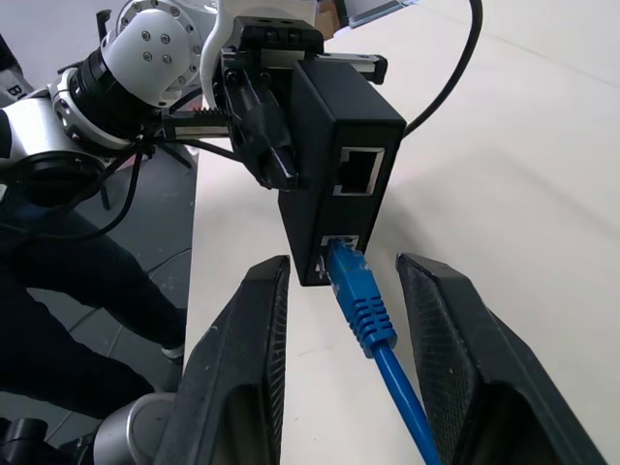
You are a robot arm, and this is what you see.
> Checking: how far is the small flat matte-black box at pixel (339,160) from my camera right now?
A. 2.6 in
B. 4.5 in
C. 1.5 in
B
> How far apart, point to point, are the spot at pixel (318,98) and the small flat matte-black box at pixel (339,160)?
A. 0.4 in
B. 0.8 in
B
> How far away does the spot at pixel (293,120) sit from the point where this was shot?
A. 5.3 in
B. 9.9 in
A
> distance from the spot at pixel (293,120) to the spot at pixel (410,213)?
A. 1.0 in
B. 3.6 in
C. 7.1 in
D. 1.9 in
C
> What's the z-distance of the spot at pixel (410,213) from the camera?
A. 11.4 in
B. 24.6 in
A
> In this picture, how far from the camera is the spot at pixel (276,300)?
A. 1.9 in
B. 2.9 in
B
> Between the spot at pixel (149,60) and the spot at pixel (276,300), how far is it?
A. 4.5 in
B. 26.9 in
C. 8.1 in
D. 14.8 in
C
